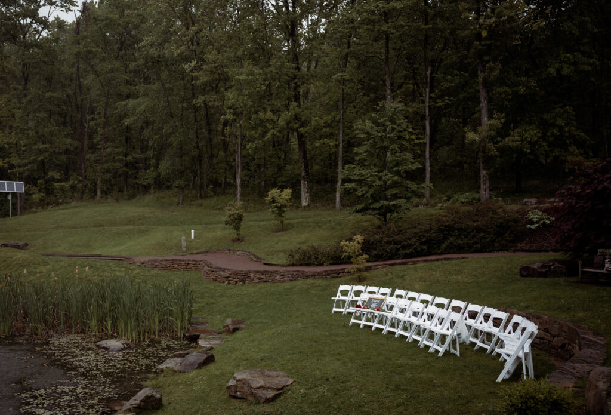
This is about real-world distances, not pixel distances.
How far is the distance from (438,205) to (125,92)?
41.3 metres

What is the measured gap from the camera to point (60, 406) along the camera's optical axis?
818 centimetres

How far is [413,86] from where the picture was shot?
3644cm

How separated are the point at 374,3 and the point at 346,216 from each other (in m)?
14.5

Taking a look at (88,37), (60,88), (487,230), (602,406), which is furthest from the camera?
(60,88)

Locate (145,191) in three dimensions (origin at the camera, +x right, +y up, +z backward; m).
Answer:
(-20.83, 2.02, -54.84)

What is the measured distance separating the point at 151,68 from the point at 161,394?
43.6 meters

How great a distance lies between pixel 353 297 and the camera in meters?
13.6

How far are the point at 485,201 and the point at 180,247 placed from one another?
2001cm

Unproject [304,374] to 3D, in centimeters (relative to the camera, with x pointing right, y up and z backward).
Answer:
(-3, -320, -812)

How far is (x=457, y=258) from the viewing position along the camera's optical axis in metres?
19.1

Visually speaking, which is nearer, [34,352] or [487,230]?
[34,352]

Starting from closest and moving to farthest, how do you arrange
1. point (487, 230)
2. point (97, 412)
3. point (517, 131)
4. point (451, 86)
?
point (97, 412) → point (487, 230) → point (517, 131) → point (451, 86)

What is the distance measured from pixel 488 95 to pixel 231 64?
22.3 m

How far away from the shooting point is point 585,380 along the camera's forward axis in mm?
6465

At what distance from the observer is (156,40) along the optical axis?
1641 inches

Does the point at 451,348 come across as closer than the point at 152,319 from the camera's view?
Yes

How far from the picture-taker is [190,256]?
25781mm

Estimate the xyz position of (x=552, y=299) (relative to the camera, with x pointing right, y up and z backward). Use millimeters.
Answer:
(6778, -2518, -11562)

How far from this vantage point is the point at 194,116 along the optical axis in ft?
149

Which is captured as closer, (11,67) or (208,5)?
(208,5)

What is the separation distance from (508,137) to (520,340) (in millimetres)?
21309

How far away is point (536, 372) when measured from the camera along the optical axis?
786 centimetres
